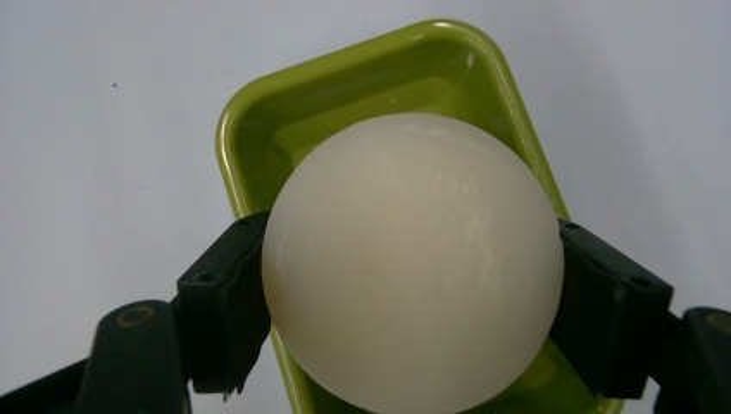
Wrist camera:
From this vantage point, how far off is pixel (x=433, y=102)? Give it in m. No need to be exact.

About 0.13 m

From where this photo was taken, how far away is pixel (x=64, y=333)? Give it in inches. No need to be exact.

About 6 in

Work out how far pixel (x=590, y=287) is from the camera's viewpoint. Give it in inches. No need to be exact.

About 3 in

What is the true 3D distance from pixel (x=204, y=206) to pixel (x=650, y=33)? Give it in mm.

About 186 mm

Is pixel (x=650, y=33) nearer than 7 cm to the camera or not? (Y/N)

N

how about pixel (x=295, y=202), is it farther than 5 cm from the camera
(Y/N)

Y

